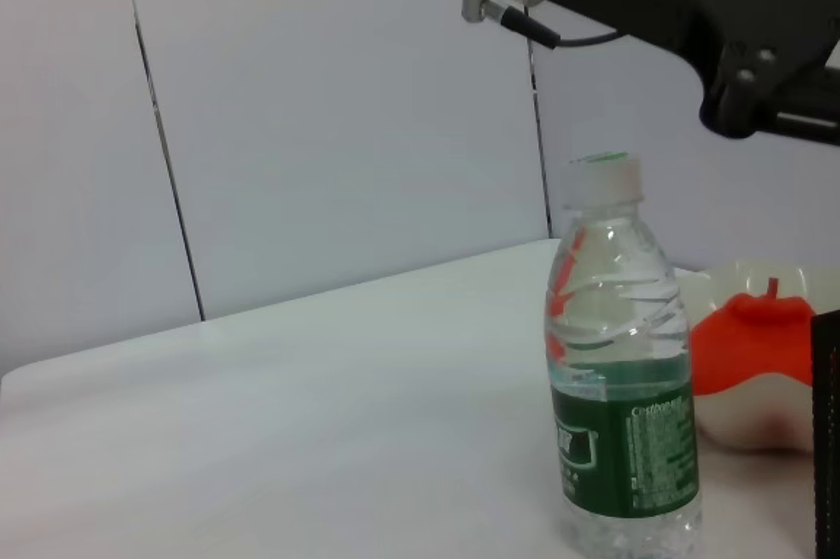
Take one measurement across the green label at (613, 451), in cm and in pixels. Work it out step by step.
Physical size: about 5.8 cm
Opposite edges: (559, 454), (696, 447)
Apparent size = sqrt((696 - 559)^2 + (454 - 447)^2) = 137 px
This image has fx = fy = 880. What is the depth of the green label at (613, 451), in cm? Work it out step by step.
Distance from the camera = focal length * physical size / apparent size = 880 * 5.8 / 137 = 37.3 cm
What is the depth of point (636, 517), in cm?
38.3
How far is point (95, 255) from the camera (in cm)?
85.6
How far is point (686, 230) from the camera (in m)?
0.799
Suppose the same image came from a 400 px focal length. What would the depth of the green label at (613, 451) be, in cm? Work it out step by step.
Distance from the camera = focal length * physical size / apparent size = 400 * 5.8 / 137 = 16.9 cm
